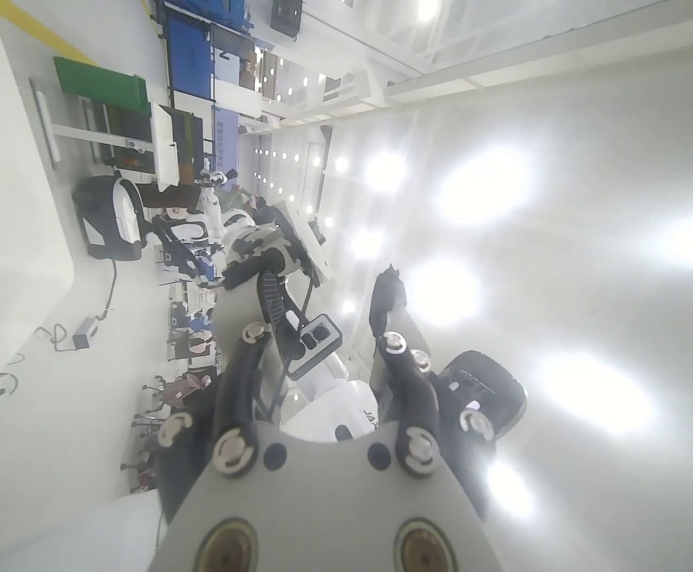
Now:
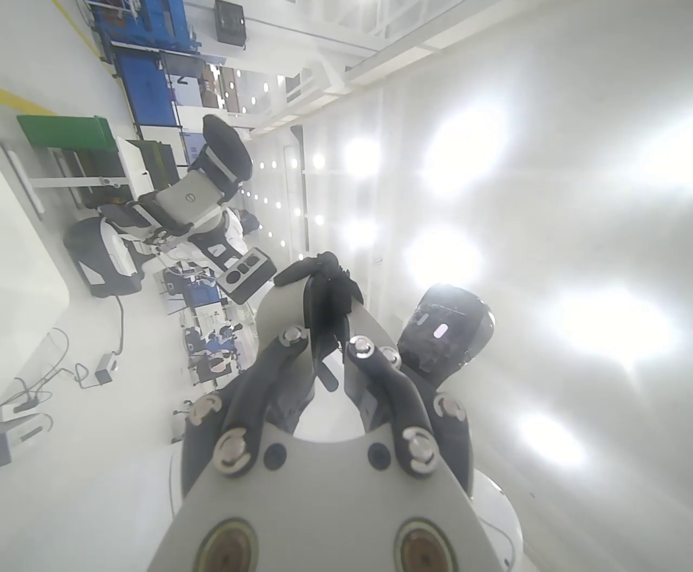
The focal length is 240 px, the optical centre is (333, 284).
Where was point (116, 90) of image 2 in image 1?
[158, 50]
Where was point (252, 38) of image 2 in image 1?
[304, 32]
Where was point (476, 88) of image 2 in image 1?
[510, 132]
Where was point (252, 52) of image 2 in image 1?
[301, 45]
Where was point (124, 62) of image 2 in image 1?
[173, 25]
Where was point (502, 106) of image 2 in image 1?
[531, 155]
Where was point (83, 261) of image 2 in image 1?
[87, 218]
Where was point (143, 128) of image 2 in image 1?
[176, 93]
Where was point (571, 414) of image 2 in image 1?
[535, 468]
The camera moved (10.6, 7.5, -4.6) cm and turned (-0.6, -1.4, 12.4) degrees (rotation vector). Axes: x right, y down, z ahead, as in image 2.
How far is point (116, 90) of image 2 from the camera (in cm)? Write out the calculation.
Match in image 1: (158, 50)
Lens distortion: small
Without the rotation = (158, 50) rotated by (0.6, 1.4, -12.4) degrees = (120, 92)
Parallax in x = 120 - 116 = 4 px, too small to triangulate
Depth ≈ 522.5 cm
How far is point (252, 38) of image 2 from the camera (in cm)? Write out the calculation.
Match in image 1: (304, 32)
Lens distortion: small
Without the rotation = (304, 32) rotated by (0.6, 1.4, -12.4) degrees = (256, 40)
Parallax in x = 256 - 252 = 4 px, too small to triangulate
Depth ≈ 598.7 cm
